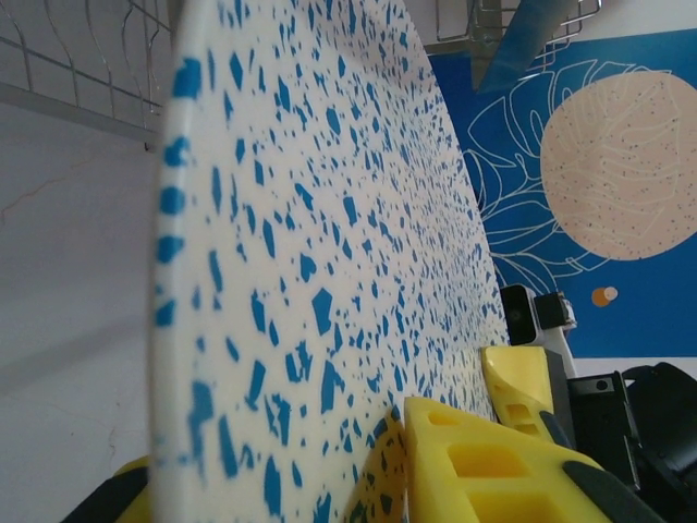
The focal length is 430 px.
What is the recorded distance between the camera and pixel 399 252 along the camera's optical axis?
0.401 ft

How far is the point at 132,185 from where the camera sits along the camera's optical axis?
0.42 m

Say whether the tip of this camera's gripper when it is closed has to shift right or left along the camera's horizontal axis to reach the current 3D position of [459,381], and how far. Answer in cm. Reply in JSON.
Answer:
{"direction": "right", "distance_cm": 3.9}

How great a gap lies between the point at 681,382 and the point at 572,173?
352 millimetres

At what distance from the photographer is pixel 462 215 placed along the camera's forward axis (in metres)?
0.21

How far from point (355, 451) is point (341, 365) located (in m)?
0.01

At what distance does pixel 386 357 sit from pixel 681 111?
0.63m

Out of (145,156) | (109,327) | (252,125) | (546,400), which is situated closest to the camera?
(252,125)

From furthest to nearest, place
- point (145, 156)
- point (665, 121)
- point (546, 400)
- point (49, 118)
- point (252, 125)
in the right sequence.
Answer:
point (665, 121) > point (145, 156) > point (49, 118) > point (546, 400) > point (252, 125)

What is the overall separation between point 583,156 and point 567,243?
11.5 centimetres

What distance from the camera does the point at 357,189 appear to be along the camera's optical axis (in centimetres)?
10.3

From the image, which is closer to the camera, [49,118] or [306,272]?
[306,272]

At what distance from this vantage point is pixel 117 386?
1.282 ft

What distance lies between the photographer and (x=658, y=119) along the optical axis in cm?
53.7

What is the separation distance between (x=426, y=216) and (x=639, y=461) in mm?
237

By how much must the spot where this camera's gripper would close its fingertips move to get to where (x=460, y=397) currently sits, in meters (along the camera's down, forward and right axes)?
(0.014, 0.061, 0.039)

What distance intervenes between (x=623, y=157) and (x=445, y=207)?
0.49 meters

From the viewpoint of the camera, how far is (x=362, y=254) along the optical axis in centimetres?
9.7

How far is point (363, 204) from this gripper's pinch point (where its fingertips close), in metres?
0.05

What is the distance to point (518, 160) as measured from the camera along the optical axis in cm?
56.6

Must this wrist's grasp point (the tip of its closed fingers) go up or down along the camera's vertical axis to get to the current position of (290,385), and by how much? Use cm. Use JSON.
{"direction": "up", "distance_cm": 1.7}

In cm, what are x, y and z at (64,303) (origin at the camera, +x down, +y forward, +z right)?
(3.4, 33.5, -22.5)

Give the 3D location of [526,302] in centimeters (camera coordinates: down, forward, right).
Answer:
(2.8, 28.7, 11.9)

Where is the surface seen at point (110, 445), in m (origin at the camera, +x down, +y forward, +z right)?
(0.165, 0.379, -0.213)

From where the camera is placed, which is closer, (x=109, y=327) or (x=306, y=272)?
(x=306, y=272)

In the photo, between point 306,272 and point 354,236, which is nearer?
point 306,272

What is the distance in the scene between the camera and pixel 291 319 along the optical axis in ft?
0.21
